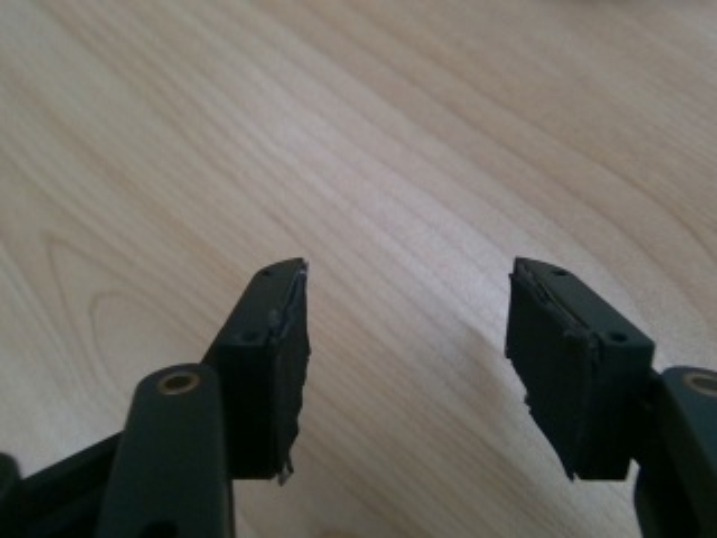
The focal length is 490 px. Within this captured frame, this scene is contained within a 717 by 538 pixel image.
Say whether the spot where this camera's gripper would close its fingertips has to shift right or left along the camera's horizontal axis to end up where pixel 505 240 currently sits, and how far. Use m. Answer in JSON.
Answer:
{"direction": "right", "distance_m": 0.033}

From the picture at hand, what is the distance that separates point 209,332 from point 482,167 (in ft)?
0.320

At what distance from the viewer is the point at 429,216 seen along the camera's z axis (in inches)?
5.83

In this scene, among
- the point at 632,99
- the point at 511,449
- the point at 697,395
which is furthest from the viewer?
the point at 632,99

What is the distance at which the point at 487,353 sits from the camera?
0.441 ft

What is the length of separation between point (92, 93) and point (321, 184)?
97 mm

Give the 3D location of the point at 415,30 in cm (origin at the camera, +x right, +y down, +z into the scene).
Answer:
(2.0, -8.3, 16.8)

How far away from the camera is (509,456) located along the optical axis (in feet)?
0.415

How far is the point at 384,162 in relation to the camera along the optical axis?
0.155m

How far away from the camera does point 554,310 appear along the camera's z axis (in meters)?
0.080

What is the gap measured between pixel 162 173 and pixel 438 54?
0.102m

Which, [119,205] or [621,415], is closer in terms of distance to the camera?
[621,415]

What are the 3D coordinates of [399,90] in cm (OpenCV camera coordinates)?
(1.4, -6.0, 16.2)

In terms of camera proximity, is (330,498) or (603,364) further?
(330,498)

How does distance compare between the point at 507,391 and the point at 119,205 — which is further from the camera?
the point at 119,205

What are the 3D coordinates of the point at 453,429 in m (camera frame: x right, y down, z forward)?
(0.026, 0.043, 0.130)

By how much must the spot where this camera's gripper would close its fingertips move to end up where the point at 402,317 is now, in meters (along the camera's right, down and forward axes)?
(0.002, 0.007, 0.028)

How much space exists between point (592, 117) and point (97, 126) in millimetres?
168

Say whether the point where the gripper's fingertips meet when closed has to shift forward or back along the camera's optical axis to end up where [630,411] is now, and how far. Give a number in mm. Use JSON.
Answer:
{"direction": "back", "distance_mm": 41}

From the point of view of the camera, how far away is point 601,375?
0.069 meters

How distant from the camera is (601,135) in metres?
0.148

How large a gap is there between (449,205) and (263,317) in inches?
3.40

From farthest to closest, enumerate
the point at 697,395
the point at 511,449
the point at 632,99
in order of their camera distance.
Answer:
the point at 632,99 > the point at 511,449 > the point at 697,395

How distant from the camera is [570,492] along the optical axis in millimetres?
122

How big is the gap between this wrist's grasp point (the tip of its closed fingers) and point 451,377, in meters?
0.035

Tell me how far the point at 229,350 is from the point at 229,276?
83mm

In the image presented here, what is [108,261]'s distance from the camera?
15.8 cm
